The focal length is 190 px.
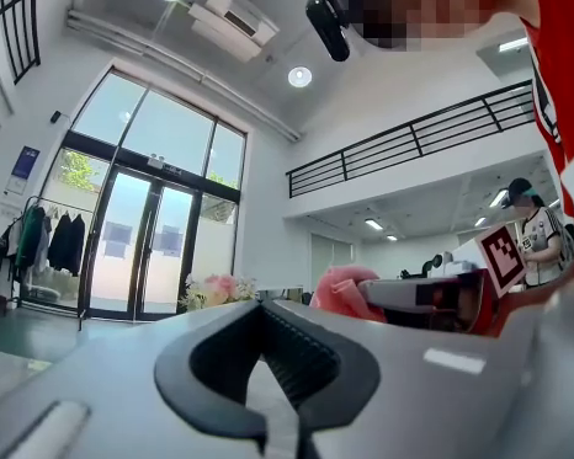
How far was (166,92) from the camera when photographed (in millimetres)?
2756

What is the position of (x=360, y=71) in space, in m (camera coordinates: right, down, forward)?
(2.015, -3.888, 3.679)

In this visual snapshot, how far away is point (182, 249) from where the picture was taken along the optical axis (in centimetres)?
294.0

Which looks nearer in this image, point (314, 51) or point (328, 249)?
point (314, 51)

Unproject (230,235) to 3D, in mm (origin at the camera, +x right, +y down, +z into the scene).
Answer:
(-1163, 141, 3759)

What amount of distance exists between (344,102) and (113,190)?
526.5cm

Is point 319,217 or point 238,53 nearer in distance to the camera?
point 238,53

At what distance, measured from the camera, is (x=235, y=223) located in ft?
12.71

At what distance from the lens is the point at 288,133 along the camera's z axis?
4746mm

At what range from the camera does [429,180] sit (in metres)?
2.72

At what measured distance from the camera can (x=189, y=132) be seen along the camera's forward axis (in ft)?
10.58

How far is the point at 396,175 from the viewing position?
10.132 ft

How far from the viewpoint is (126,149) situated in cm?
219.6

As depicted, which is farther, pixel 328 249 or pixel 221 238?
pixel 328 249

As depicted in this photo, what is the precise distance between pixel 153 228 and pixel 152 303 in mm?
1235

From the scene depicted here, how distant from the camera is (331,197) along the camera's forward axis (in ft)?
12.86

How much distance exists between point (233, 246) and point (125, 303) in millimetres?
2243

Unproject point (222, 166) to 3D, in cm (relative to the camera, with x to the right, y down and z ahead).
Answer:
(-142.3, -139.9, 380.4)

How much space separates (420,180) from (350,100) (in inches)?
104.05

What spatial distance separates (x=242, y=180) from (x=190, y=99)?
2201 millimetres

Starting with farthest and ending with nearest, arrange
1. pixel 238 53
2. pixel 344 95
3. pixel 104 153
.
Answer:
pixel 344 95 → pixel 238 53 → pixel 104 153

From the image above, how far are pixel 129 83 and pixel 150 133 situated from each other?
1.27m

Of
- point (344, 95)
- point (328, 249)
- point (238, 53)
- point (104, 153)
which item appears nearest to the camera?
point (104, 153)
